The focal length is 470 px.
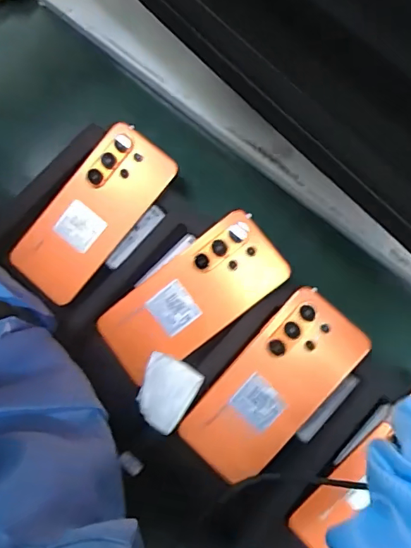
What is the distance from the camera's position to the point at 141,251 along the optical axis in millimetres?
446

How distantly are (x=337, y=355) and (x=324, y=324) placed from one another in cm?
2.9

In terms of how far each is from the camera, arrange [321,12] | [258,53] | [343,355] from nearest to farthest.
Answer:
[321,12] → [258,53] → [343,355]

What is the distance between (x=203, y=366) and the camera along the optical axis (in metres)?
0.413

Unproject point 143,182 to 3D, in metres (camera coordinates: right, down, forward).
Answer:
(-0.058, -0.086, 0.434)

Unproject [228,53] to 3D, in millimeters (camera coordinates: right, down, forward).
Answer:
(15, -139, 293)

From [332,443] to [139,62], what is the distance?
0.408 metres

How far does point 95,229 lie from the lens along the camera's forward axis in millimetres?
436

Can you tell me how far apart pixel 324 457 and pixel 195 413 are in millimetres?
113

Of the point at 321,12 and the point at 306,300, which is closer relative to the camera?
the point at 321,12

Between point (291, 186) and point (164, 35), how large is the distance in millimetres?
198

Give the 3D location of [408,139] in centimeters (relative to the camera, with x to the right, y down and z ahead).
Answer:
(9.2, -6.1, 21.3)

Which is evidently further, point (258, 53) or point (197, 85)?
point (197, 85)

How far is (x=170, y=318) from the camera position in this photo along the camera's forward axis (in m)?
0.421

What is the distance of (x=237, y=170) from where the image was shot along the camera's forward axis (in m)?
0.474

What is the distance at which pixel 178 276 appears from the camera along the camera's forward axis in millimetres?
422

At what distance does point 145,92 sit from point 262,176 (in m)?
0.158

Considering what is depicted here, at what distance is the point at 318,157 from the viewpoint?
0.301 metres

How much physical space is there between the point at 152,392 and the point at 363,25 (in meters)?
0.315

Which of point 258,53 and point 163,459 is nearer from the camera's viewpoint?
point 258,53

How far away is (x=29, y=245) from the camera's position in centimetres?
42.8

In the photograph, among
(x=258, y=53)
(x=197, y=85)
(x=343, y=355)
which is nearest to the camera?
(x=258, y=53)

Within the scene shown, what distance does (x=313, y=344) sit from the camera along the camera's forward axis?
1.324 feet
